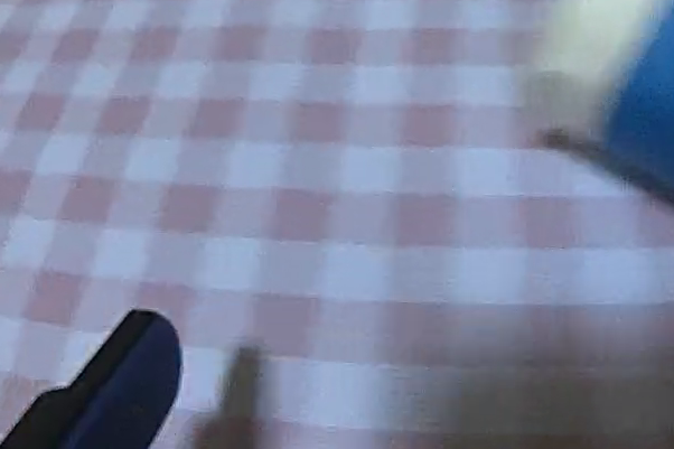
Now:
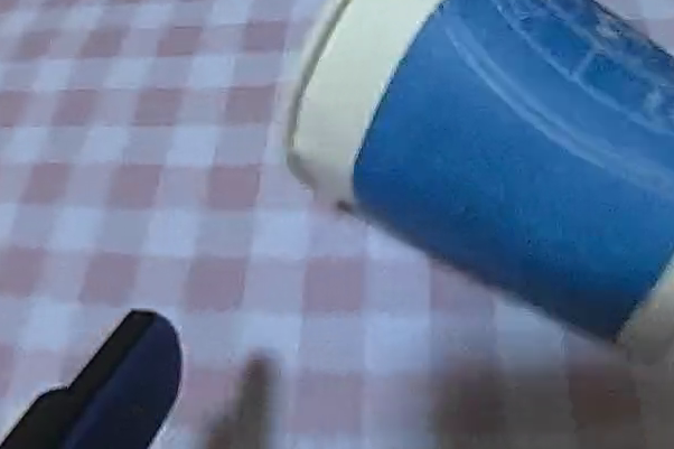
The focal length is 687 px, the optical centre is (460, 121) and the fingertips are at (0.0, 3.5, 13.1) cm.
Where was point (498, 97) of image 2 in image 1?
out of view
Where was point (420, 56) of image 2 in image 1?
out of view
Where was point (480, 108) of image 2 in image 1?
out of view
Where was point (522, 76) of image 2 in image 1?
out of view
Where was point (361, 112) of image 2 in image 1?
[632, 45]
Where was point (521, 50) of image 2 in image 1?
out of view
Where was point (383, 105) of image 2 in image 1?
[659, 40]
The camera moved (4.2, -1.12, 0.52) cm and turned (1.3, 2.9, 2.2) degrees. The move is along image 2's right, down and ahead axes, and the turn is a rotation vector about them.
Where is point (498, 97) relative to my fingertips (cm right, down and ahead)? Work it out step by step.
Match in image 1: out of view, so can't triangulate
Depth ≈ 11.5 cm
Right of the camera = (x - centre x) × depth / focal length = (498 - 460) × 11.5 / 687 = 0.6 cm
Down from the camera = (y - centre y) × depth / focal length = (97 - 121) × 11.5 / 687 = -0.4 cm
From the fingertips = (right, down, depth) - fingertips = (0.6, -0.4, 11.5) - (0.0, 3.5, 13.1) = (0.6, -3.9, -1.6) cm
Between the fingers? no
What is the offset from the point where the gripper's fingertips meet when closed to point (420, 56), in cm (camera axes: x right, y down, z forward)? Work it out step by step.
Match in image 1: out of view, so can't triangulate
Depth ≈ 11.8 cm
Right of the camera = (x - centre x) × depth / focal length = (420 - 460) × 11.8 / 687 = -0.7 cm
Down from the camera = (y - centre y) × depth / focal length = (56 - 121) × 11.8 / 687 = -1.1 cm
From the fingertips = (right, down, depth) - fingertips = (-0.7, -1.1, 11.8) - (0.0, 3.5, 13.1) = (-0.7, -4.6, -1.3) cm
Between the fingers? no
